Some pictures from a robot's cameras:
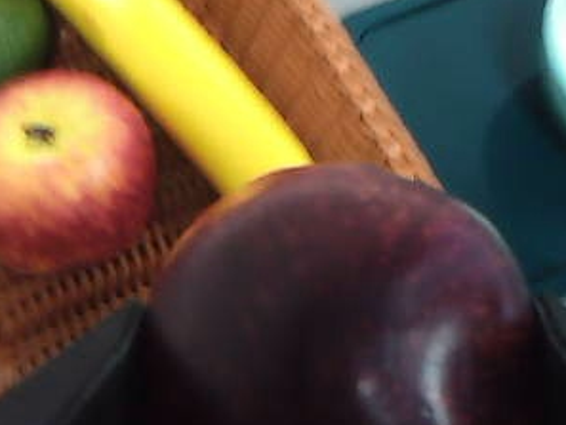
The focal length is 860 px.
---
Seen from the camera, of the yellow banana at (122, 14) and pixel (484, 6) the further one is pixel (484, 6).
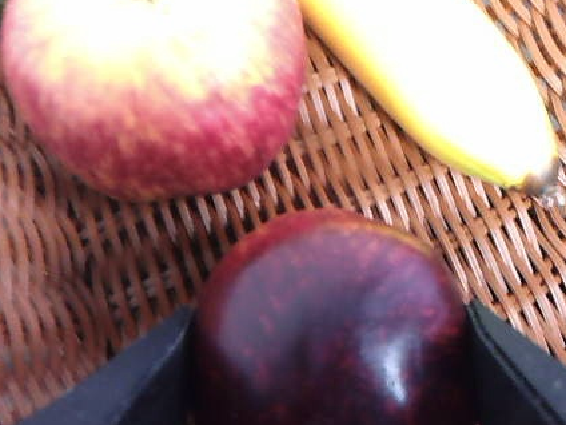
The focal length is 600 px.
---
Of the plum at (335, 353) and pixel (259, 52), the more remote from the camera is pixel (259, 52).
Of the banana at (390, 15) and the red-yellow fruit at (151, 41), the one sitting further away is the banana.
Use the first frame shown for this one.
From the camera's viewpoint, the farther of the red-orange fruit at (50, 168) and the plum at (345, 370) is the red-orange fruit.
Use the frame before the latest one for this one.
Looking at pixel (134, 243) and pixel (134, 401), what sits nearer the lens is pixel (134, 401).
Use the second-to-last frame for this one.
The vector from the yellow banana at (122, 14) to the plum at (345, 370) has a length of 26.8 cm.
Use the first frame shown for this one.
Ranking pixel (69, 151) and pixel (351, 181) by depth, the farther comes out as pixel (69, 151).
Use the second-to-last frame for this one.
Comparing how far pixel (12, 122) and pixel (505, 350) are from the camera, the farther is pixel (12, 122).
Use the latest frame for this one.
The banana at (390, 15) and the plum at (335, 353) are 9.7 cm apart.
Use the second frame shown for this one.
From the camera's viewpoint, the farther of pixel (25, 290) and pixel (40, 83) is pixel (25, 290).
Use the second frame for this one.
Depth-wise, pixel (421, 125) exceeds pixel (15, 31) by 2.3 cm.
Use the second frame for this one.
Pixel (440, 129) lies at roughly 15.1 cm from the camera.
